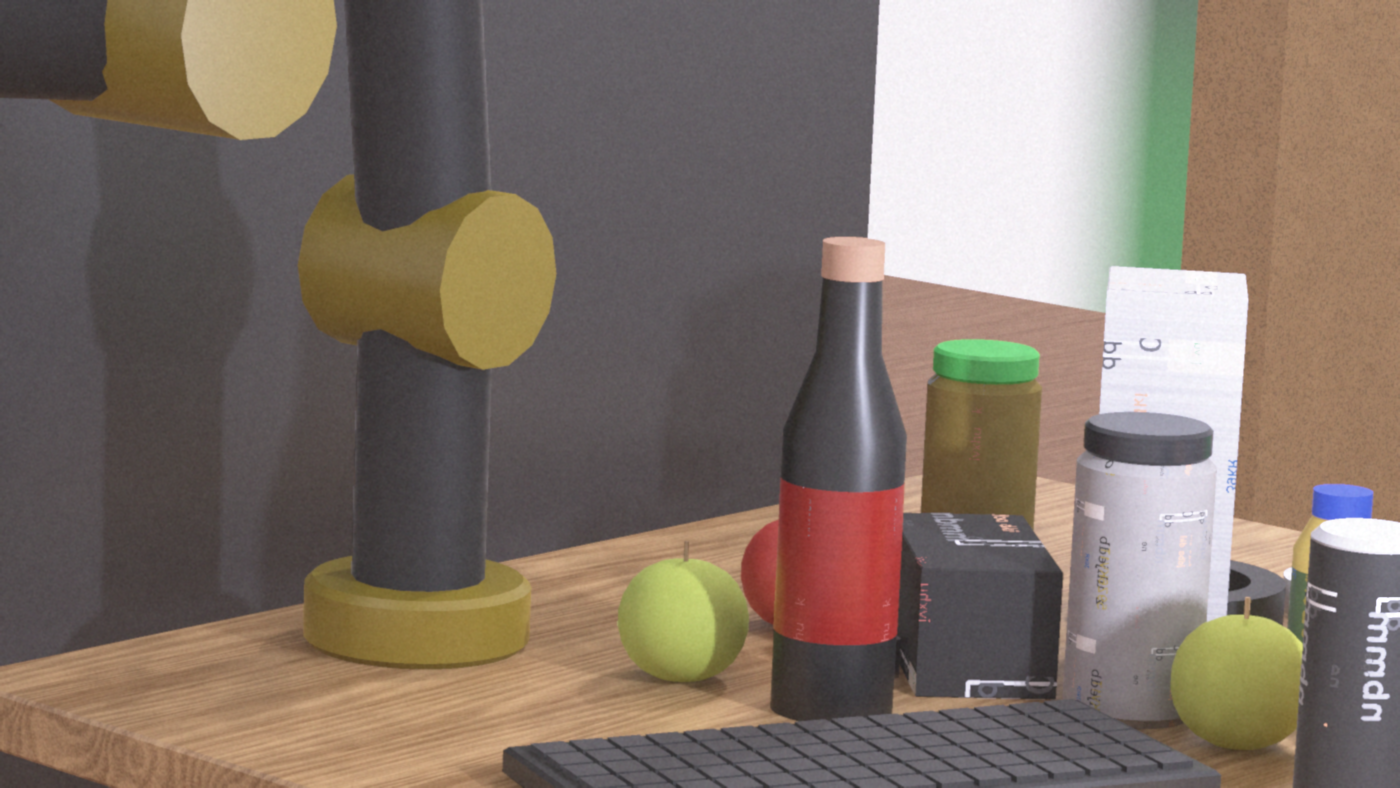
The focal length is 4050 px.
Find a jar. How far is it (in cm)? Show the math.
Location: (1137, 561)
Edge pixels: (1130, 726), (1150, 412)
Size in pixels = √((1150 − 1130)² + (726 − 412)²) = 315 px
Real size ≈ 15.2 cm
Depth = focal length × real size ÷ size in pixels = 4050 × 15.2 ÷ 315 = 195.4 cm
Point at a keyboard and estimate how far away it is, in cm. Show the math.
Location: (876, 754)
Edge pixels: (531, 743), (1162, 743)
Size in pixels = 1162 − 531 = 631 px
Real size ≈ 29.4 cm
Depth = focal length × real size ÷ size in pixels = 4050 × 29.4 ÷ 631 = 188.7 cm
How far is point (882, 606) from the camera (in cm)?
194.8
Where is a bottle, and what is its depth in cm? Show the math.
Location: (841, 507)
Edge pixels: (831, 718), (854, 237)
Size in pixels = √((854 − 831)² + (718 − 237)²) = 482 px
Real size ≈ 23.2 cm
Depth = focal length × real size ÷ size in pixels = 4050 × 23.2 ÷ 482 = 194.9 cm
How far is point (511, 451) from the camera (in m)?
2.405
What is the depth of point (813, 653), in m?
1.946
